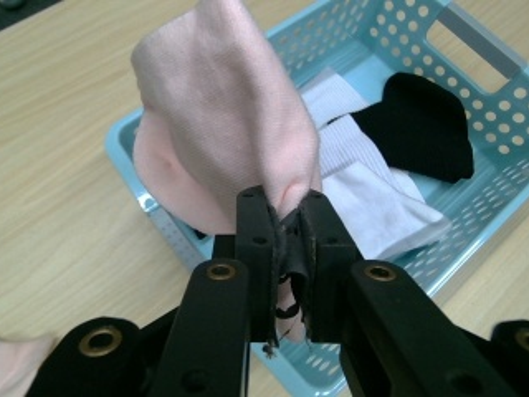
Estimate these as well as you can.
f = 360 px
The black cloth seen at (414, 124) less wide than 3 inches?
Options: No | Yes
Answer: No
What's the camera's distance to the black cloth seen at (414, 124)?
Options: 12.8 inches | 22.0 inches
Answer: 12.8 inches
